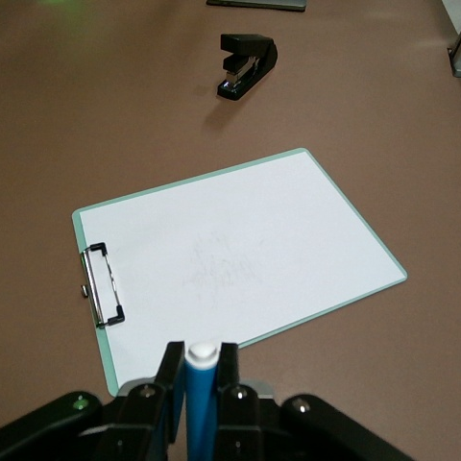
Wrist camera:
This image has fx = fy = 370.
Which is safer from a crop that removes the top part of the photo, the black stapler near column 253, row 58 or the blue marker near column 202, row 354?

the blue marker

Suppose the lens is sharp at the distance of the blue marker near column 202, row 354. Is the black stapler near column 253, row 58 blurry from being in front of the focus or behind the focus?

behind the focus

